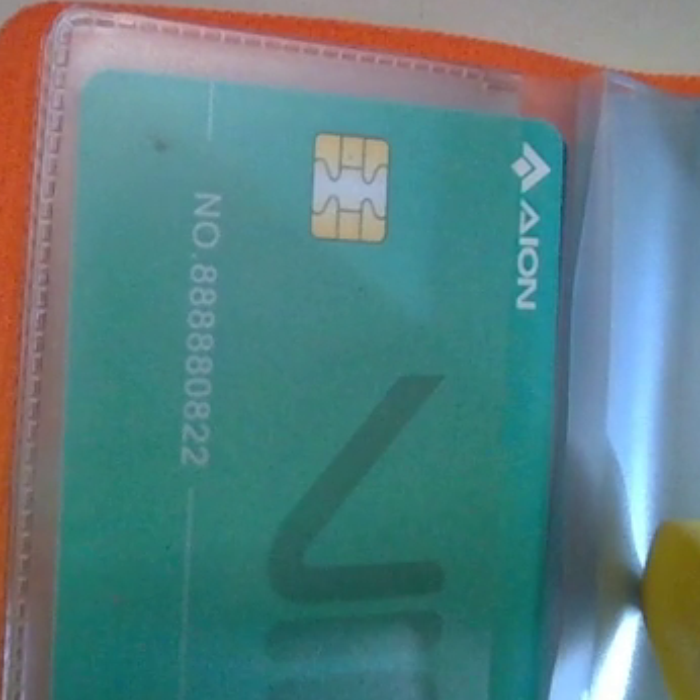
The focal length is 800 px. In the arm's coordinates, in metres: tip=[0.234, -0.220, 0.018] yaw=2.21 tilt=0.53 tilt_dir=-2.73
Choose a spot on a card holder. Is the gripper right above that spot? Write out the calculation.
Card holder: at (13, 290)
Going straight down, the gripper lands at: (289, 566)
Error right in the image ≈ -0.030 m
Error up in the image ≈ 0.032 m
Image right, in the arm's axes = (cos(yaw), sin(yaw)) = (cos(2.21), sin(2.21)) = (-0.597, 0.803)
Image up, in the arm's axes = (-sin(yaw), cos(yaw)) = (-0.803, -0.597)
Move = error right · image right + error up · image up = -0.030 · (-0.597, 0.803) + 0.032 · (-0.803, -0.597) = (-0.008, -0.043) m
Goal = tip + move = (0.234, -0.220) + (-0.008, -0.043) = (0.226, -0.263) m
Length of the move = √((-0.008)² + (-0.043)²) = 0.044 m
Lined up (within 0.02 m)? 0.044 ≥ 0.02, so no
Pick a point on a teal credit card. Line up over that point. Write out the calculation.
Teal credit card: at (294, 454)
Going straight down, the gripper lands at: (289, 566)
Error right in the image ≈ -0.001 m
Error up in the image ≈ 0.014 m
Image right, in the arm's axes = (cos(yaw), sin(yaw)) = (cos(2.21), sin(2.21)) = (-0.597, 0.803)
Image up, in the arm's axes = (-sin(yaw), cos(yaw)) = (-0.803, -0.597)
Move = error right · image right + error up · image up = -0.001 · (-0.597, 0.803) + 0.014 · (-0.803, -0.597) = (-0.011, -0.009) m
Goal = tip + move = (0.234, -0.220) + (-0.011, -0.009) = (0.223, -0.229) m
Length of the move = √((-0.011)² + (-0.009)²) = 0.014 m
Lined up before moving (within 0.02 m)? 0.014 < 0.02, so yes
